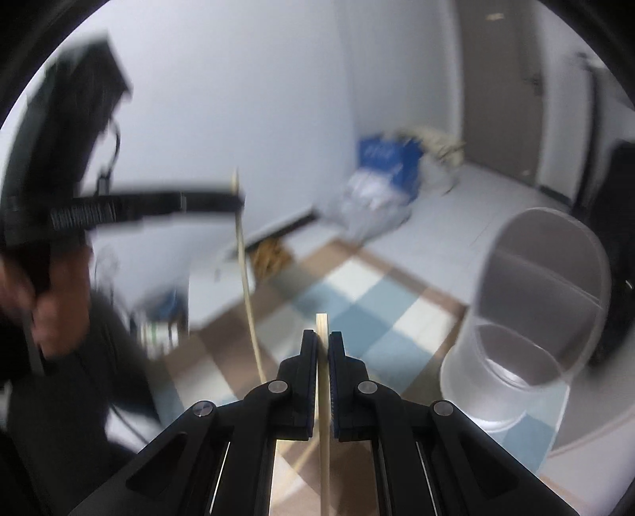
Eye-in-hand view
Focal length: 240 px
| closer to camera (the point at (192, 274) vs the point at (318, 163)) | the point at (192, 274) |
| foreground pick, the point at (448, 387) vs the point at (395, 138) | the point at (448, 387) |
| deeper of the point at (397, 403) and the point at (433, 158) | the point at (433, 158) |
| the point at (117, 235) depth from viewpoint | 0.65 m |
| range the point at (318, 163) to the point at (448, 387) | 1.11 m |
